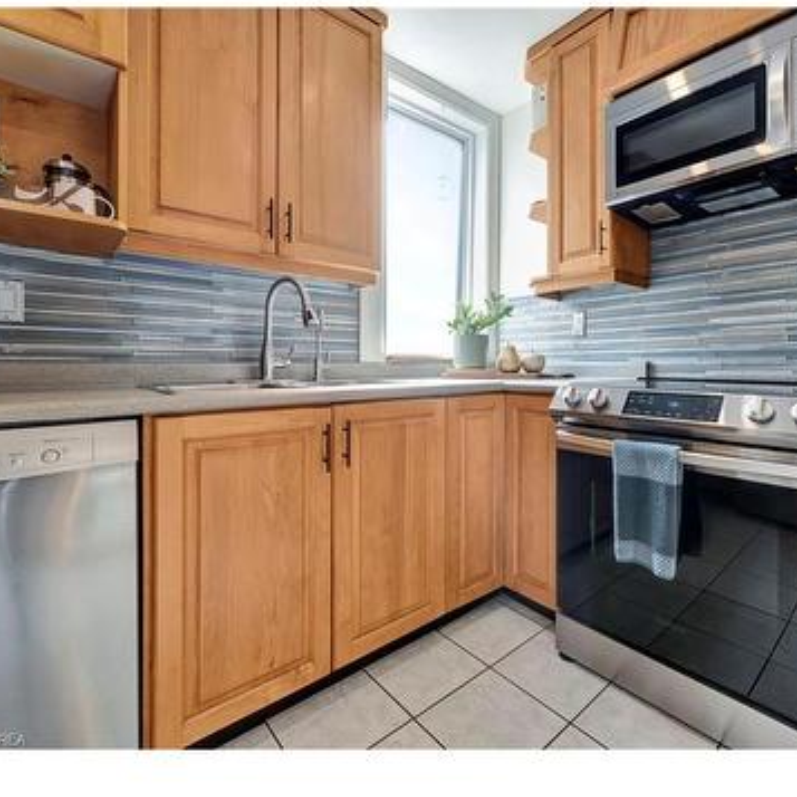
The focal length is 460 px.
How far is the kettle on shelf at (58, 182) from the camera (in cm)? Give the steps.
Edge pixels: (14, 189), (116, 212)
True size ~ 27.1 cm
Size in the image = sqrt((116 - 14)**2 + (212 - 189)**2) = 105 px
Distance = focal length * true size / size in the image = 460 * 27.1 / 105 = 118.7 cm
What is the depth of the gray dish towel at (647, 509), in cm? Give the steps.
Edge pixels: (657, 442), (657, 577)
True size ~ 37.5 cm
Size in the image = 577 - 442 = 135 px
Distance = focal length * true size / size in the image = 460 * 37.5 / 135 = 127.8 cm
